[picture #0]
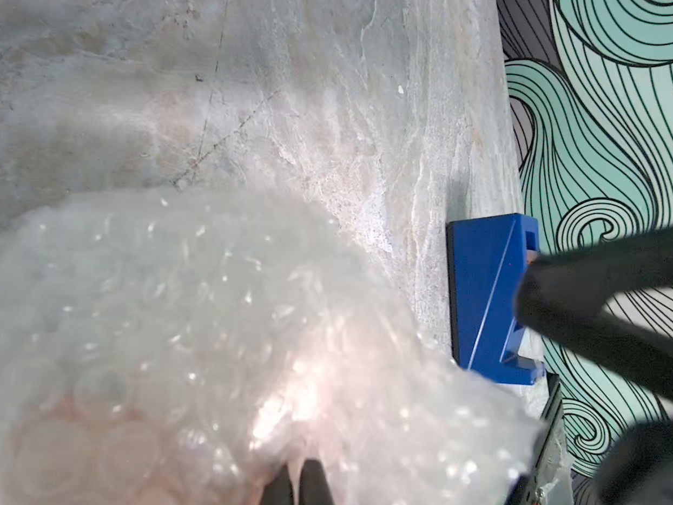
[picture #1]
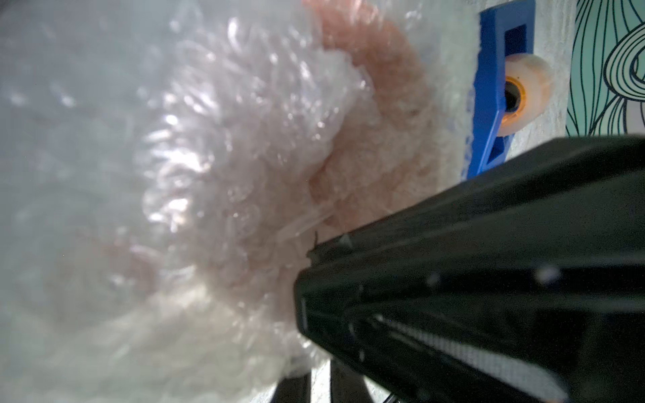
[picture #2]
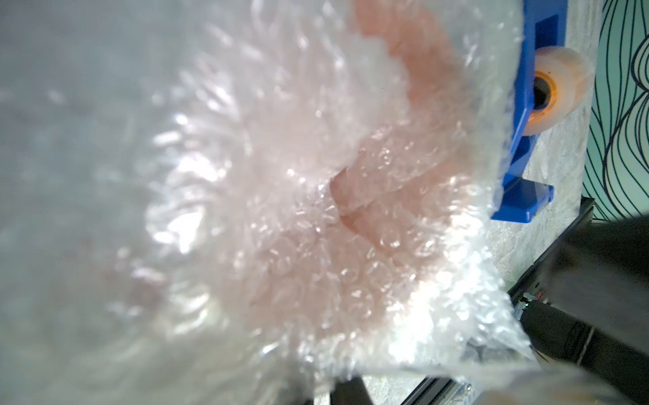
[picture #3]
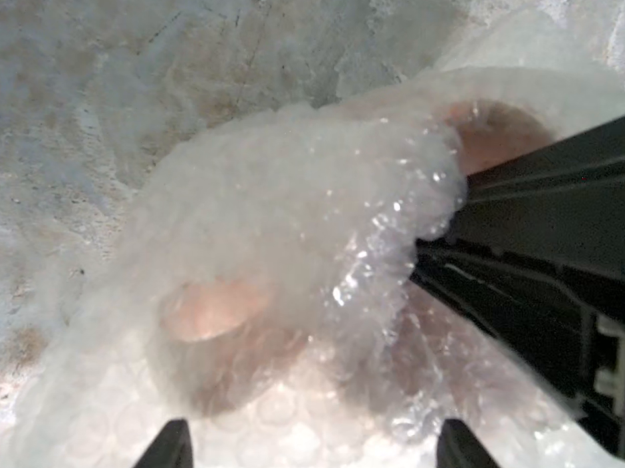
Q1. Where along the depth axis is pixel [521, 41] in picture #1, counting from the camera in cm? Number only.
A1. 15.9

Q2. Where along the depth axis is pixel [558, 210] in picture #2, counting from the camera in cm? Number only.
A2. 37.7

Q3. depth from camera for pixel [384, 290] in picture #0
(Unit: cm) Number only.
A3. 28.3

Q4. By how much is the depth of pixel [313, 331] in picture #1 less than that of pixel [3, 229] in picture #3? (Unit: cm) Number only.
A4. 9.3

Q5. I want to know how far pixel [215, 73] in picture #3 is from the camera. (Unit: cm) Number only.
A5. 17.4

